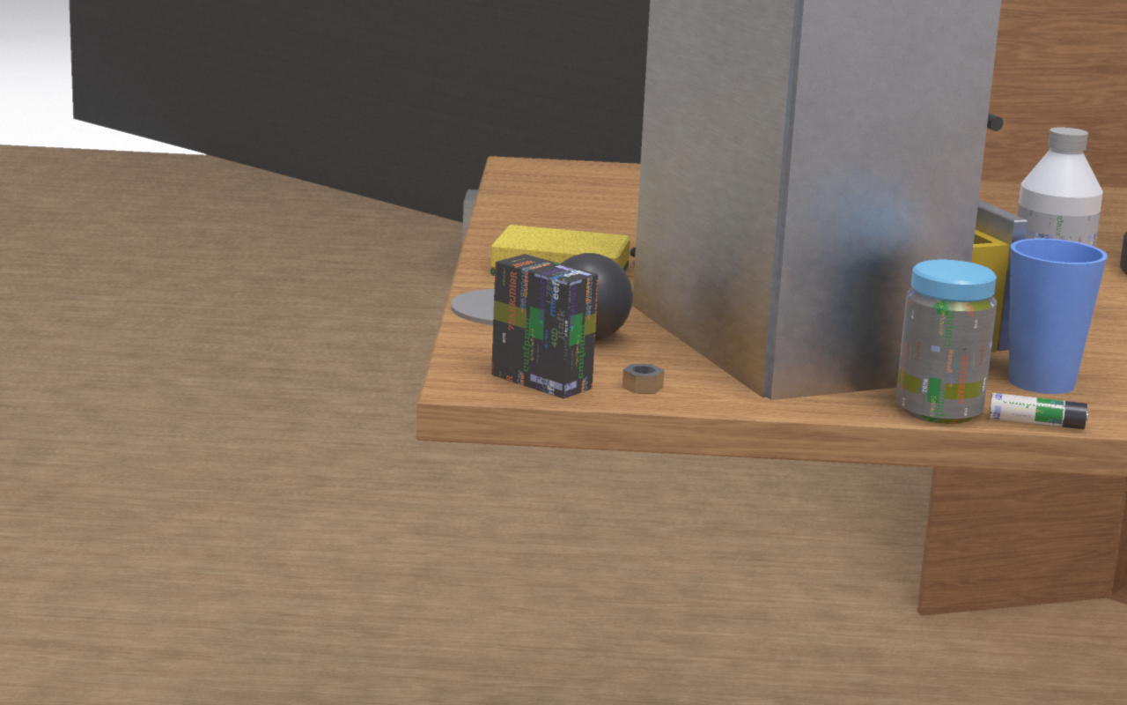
<question>From the camera's point of view, is the nut at (643,378) or the spot at pixel (565,12) farther away? Reply in plain English.</question>
<answer>My answer is the spot at pixel (565,12).</answer>
<question>What distance separates the jar at (946,341) from the camera? A rough figure will do. Reply in plain English.</question>
<answer>I'd say 134 centimeters.</answer>
<question>what is distance of the box at (544,325) to the camera
A rough figure will do. Reply in plain English.</question>
<answer>137 centimeters or so.</answer>
<question>For this photo, is the spot at pixel (402,428) or the spot at pixel (677,411) closer to the camera? Reply in plain English.</question>
<answer>The spot at pixel (677,411) is the nearer one.</answer>
<question>How far from the camera would you say the spot at pixel (777,270) is? A rough figure will do. Reply in plain English.</question>
<answer>Around 137 centimeters.</answer>
<question>How far back from the lens is the spot at pixel (981,218)? A rough figure will do. Reply in plain English.</question>
<answer>Approximately 149 centimeters.</answer>
